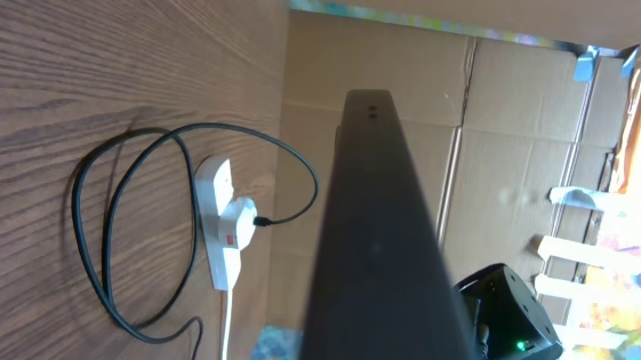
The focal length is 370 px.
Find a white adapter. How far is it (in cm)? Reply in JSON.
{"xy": [227, 215], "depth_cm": 46.5}
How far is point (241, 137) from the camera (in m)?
0.60
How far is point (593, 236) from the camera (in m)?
1.01
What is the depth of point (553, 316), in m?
1.06
